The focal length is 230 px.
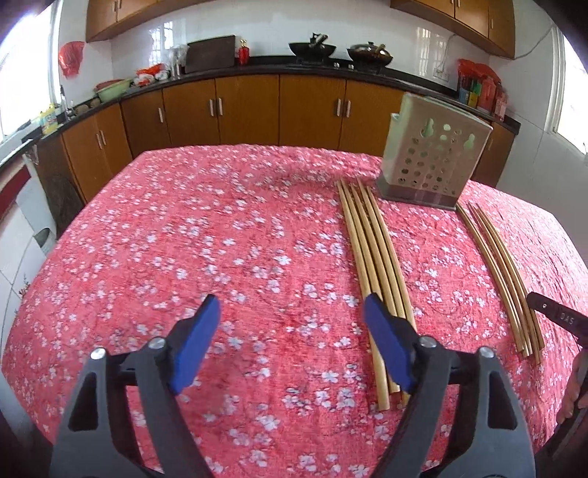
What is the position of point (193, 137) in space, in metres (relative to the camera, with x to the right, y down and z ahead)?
(-0.670, -0.693, 1.306)

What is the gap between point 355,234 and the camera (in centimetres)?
22.5

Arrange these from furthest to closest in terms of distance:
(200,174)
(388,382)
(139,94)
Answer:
(139,94)
(200,174)
(388,382)

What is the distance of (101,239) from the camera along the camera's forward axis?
20.8 cm

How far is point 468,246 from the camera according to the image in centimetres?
23.0

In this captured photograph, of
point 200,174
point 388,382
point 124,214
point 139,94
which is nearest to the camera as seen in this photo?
point 388,382

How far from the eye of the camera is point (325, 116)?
4.011ft

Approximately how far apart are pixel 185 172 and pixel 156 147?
1.432 metres

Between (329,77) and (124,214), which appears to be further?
(329,77)

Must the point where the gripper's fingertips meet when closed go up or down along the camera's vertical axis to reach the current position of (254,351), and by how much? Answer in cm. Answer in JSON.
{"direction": "down", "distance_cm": 4.3}

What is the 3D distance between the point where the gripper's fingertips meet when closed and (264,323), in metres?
0.045

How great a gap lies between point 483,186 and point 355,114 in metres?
1.051

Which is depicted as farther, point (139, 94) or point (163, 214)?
point (139, 94)

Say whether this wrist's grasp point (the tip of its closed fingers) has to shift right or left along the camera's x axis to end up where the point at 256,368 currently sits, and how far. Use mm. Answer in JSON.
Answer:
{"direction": "left", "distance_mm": 24}

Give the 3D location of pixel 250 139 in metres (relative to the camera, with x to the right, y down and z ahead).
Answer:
(-0.278, -0.646, 1.339)

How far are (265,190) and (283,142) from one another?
1208mm

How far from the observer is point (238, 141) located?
4.426ft

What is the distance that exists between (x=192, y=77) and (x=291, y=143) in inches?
31.38

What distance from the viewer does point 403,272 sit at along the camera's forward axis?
7.84 inches

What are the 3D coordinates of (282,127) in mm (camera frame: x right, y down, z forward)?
(-65, -703, 1281)

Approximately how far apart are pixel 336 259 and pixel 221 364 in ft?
0.446

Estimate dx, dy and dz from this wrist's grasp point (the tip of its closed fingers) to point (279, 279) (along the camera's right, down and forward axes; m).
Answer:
(-0.011, -0.002, 0.057)

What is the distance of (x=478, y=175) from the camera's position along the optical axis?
137.0cm

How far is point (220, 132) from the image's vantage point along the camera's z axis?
1.294 m

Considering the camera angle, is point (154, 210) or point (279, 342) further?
point (154, 210)

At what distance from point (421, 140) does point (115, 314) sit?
0.368 meters

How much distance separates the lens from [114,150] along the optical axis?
44.51 inches
